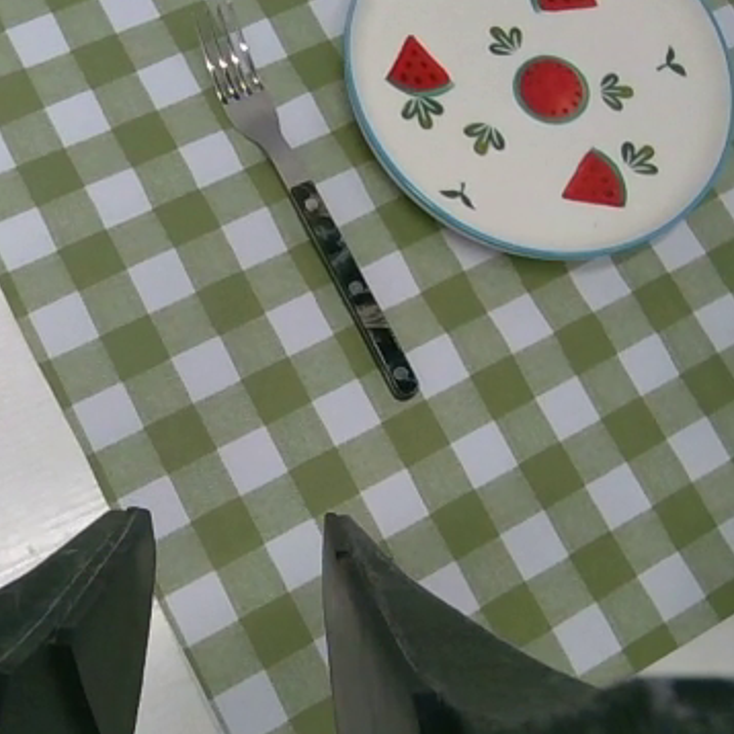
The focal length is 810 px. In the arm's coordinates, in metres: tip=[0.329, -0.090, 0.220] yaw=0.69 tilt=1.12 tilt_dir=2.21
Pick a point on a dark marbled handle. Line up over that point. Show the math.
Dark marbled handle: at (365, 314)
Where the gripper would land: (205, 578)
Error right in the image ≈ 0.073 m
Error up in the image ≈ 0.123 m
Image right, in the arm's axes = (cos(yaw), sin(yaw)) = (cos(0.69), sin(0.69)) = (0.771, 0.637)
Image up, in the arm's axes = (-sin(yaw), cos(yaw)) = (-0.637, 0.771)
Move = error right × image right + error up × image up = 0.073 × (0.771, 0.637) + 0.123 × (-0.637, 0.771) = (-0.022, 0.141) m
Goal = tip + move = (0.329, -0.090) + (-0.022, 0.141) = (0.307, 0.051) m
Distance to move = √((-0.022)² + 0.141²) = 0.143 m
Lined up before moving (within 0.02 m)? 0.143 ≥ 0.02, so no
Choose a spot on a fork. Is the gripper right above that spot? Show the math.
Fork: at (230, 60)
Where the gripper would land: (205, 578)
Error right in the image ≈ 0.006 m
Error up in the image ≈ 0.261 m
Image right, in the arm's axes = (cos(yaw), sin(yaw)) = (cos(0.69), sin(0.69)) = (0.771, 0.637)
Image up, in the arm's axes = (-sin(yaw), cos(yaw)) = (-0.637, 0.771)
Move = error right × image right + error up × image up = 0.006 × (0.771, 0.637) + 0.261 × (-0.637, 0.771) = (-0.162, 0.205) m
Goal = tip + move = (0.329, -0.090) + (-0.162, 0.205) = (0.167, 0.115) m
Distance to move = √((-0.162)² + 0.205²) = 0.261 m
Lined up (within 0.02 m)? 0.261 ≥ 0.02, so no
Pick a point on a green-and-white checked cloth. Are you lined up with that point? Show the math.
Green-and-white checked cloth: at (648, 433)
Where the gripper would land: (205, 578)
Error right in the image ≈ 0.215 m
Error up in the image ≈ 0.072 m
Image right, in the arm's axes = (cos(yaw), sin(yaw)) = (cos(0.69), sin(0.69)) = (0.771, 0.637)
Image up, in the arm's axes = (-sin(yaw), cos(yaw)) = (-0.637, 0.771)
Move = error right × image right + error up × image up = 0.215 × (0.771, 0.637) + 0.072 × (-0.637, 0.771) = (0.120, 0.192) m
Goal = tip + move = (0.329, -0.090) + (0.120, 0.192) = (0.449, 0.102) m
Distance to move = √(0.120² + 0.192²) = 0.226 m
Lined up (within 0.02 m)? 0.226 ≥ 0.02, so no
